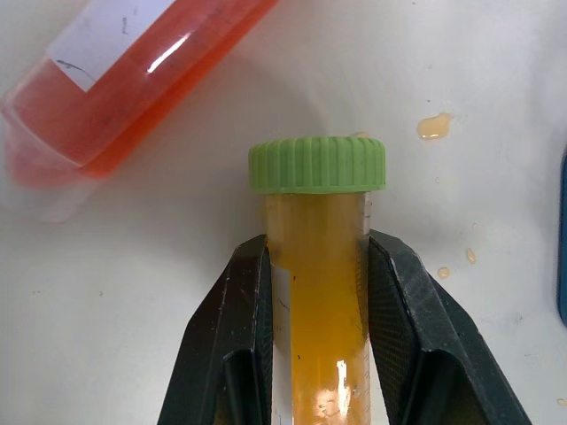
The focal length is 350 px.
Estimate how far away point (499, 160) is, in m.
0.11
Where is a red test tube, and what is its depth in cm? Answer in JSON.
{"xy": [134, 80], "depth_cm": 7.4}
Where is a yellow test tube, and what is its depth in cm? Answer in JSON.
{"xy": [322, 353], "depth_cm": 8.4}
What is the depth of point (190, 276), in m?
0.10
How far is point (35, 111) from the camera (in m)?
0.07
